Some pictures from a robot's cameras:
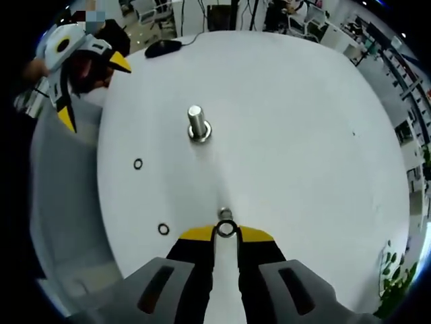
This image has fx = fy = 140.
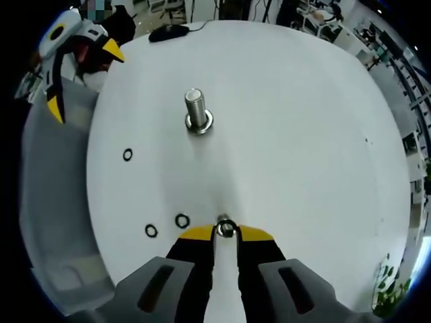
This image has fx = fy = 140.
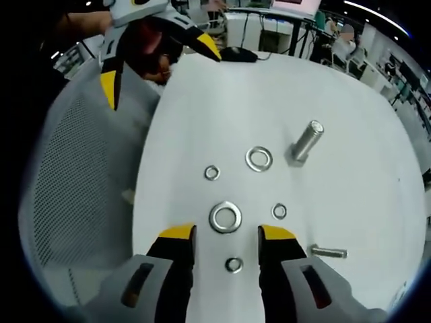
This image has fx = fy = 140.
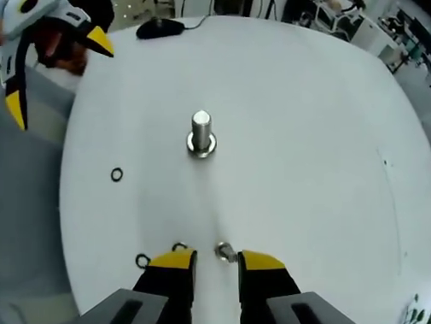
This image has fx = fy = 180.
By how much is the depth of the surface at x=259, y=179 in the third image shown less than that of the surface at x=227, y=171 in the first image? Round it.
0.04 m.
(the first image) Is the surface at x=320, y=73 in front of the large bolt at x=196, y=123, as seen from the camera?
No.
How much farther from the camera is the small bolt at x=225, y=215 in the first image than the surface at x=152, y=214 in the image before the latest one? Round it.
0.04 m.
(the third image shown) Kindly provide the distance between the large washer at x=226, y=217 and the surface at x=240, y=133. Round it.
0.11 m.
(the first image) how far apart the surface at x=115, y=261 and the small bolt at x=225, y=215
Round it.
0.22 m.
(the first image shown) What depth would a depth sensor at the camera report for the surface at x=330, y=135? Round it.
0.23 m.
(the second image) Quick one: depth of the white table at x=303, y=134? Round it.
0.19 m.
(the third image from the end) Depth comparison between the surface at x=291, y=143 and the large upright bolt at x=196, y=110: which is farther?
The surface at x=291, y=143.
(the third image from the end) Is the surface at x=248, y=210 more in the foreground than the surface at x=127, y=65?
Yes.
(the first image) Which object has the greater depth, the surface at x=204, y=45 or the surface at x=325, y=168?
The surface at x=204, y=45.
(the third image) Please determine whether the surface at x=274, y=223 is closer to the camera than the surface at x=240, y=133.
Yes.
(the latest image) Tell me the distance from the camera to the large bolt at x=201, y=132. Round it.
0.17 m.
